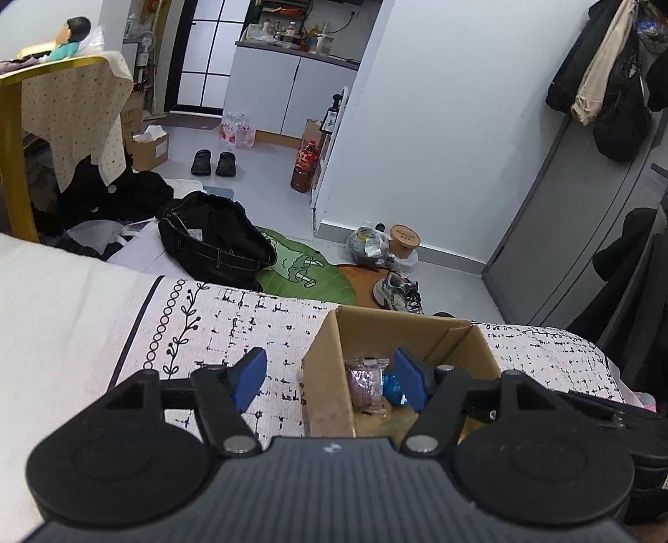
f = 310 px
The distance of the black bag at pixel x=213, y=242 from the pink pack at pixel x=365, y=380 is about 0.7 m.
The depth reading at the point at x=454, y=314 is 1.2 m.
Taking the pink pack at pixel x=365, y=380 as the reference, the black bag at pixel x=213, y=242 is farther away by 0.6 m.
